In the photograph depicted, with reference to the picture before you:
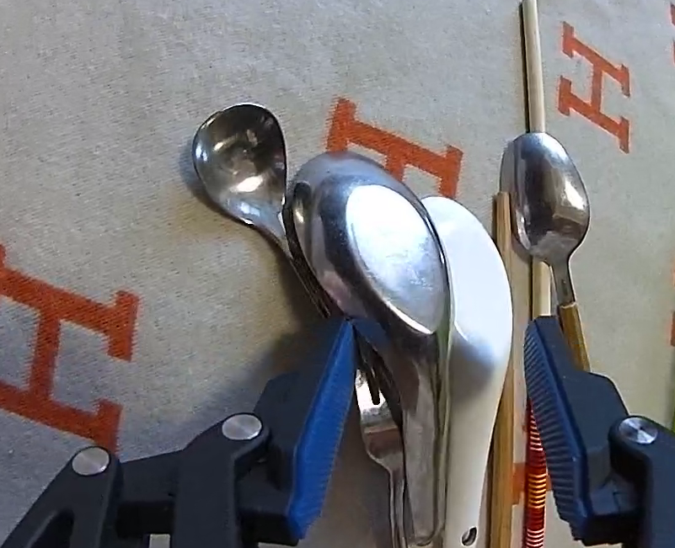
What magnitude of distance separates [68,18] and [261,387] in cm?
11.5

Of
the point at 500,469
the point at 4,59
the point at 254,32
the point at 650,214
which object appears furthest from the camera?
the point at 650,214

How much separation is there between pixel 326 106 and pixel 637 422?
117 millimetres

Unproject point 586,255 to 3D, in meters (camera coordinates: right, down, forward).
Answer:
(0.095, -0.005, 0.183)

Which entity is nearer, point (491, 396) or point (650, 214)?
point (491, 396)

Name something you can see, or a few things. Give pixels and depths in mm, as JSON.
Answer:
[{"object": "wooden-handled teaspoon", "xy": [543, 195], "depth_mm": 165}, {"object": "large steel spoon", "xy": [379, 246], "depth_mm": 124}, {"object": "white ceramic soup spoon", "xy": [475, 305], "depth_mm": 142}, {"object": "small round-bowled spoon", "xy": [240, 162], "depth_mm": 130}]

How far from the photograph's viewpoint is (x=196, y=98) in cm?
13.3

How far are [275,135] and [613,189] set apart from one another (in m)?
0.142

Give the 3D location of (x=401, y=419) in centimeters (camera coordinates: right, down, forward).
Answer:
(1.6, 3.9, 13.3)

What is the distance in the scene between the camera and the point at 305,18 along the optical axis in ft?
0.473

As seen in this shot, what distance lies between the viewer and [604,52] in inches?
7.59

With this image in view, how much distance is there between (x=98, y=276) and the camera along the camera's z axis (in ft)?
0.406

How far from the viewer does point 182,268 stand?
0.432 ft

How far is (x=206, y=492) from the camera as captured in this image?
2.77 inches

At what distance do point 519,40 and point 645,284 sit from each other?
11.8cm

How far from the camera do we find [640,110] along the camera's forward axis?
20.0 cm

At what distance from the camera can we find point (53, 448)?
0.117 metres

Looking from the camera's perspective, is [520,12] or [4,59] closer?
[4,59]
